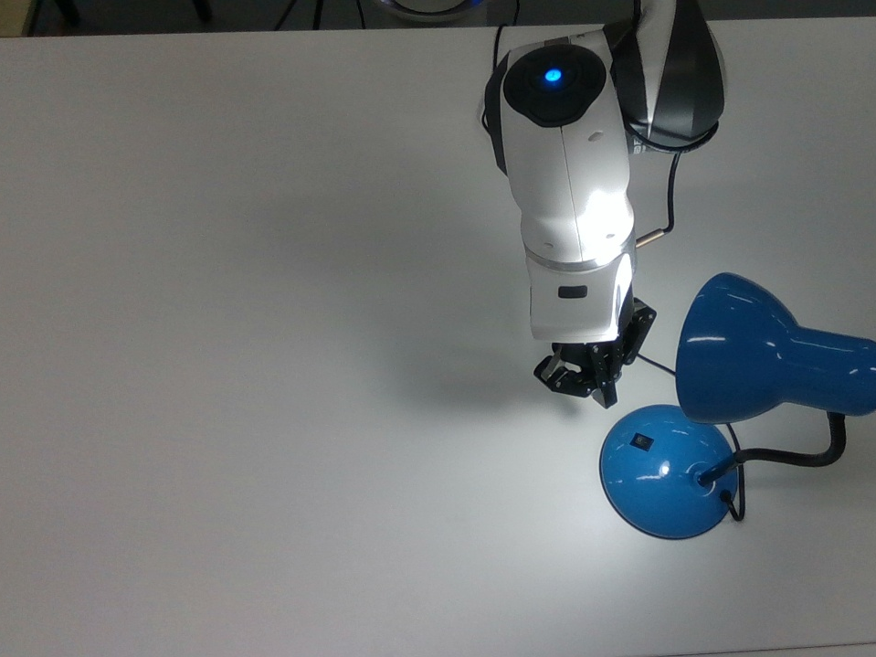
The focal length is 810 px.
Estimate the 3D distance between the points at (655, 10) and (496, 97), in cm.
13.5
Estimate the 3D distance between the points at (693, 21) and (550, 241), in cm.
19.2
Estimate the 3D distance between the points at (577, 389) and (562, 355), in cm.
5.1
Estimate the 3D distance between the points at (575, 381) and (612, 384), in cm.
5.6
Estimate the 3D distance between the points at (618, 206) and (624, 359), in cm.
20.8
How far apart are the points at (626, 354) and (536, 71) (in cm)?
30.7
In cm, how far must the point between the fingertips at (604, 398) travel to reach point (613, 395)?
1.7
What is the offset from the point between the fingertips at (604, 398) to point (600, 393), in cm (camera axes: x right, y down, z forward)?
-0.6, -0.7, -2.2
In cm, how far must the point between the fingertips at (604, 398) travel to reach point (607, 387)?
3.0
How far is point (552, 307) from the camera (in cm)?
60.2
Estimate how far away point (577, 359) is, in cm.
71.4
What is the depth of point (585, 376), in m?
0.75
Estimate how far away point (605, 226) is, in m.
0.59
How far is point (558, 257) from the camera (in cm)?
60.4
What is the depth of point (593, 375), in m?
0.74
